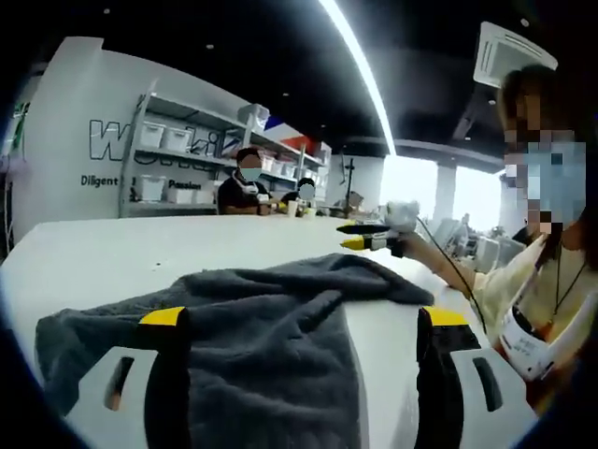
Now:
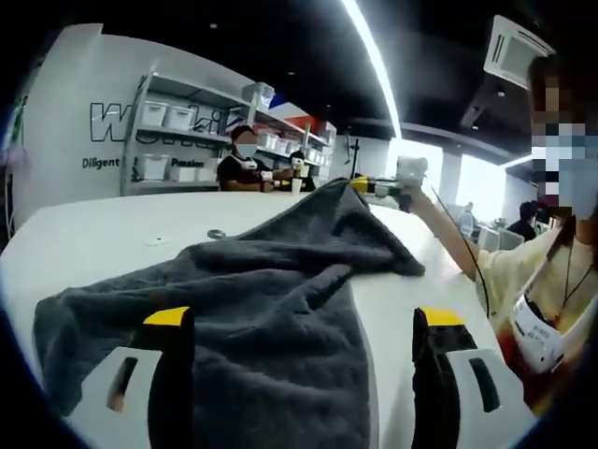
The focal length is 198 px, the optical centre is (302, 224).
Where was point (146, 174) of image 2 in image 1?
[144, 195]
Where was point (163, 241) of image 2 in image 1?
[161, 267]
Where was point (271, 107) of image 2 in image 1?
[266, 128]
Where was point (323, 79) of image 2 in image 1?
[317, 99]
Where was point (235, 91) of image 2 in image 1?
[231, 113]
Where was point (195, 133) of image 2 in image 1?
[192, 155]
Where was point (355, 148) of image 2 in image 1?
[350, 168]
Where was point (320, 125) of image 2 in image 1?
[315, 146]
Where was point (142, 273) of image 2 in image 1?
[139, 300]
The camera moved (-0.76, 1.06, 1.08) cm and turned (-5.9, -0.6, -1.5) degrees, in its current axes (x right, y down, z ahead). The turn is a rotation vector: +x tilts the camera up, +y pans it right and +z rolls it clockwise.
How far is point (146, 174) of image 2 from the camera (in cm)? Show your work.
In image 1: (144, 195)
Lens distortion: too large to triangulate
Depth ≈ 153.9 cm
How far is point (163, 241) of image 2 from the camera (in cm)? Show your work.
In image 1: (161, 267)
Lens distortion: too large to triangulate
Depth ≈ 30.8 cm
